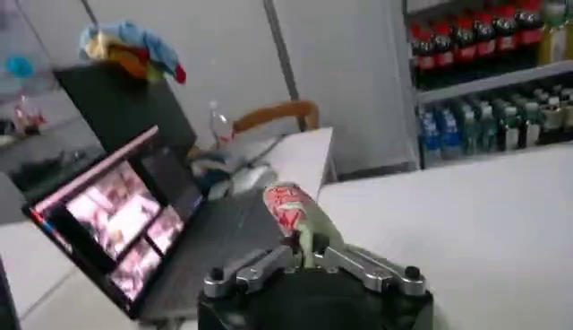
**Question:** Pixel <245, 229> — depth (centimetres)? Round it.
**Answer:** 62

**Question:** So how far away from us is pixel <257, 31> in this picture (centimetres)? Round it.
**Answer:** 179

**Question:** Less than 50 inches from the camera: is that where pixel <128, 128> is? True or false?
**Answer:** True.

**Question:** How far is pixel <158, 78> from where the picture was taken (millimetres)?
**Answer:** 849

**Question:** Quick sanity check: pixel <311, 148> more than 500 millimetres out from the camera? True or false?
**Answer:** True.

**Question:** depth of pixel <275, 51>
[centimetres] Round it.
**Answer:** 183

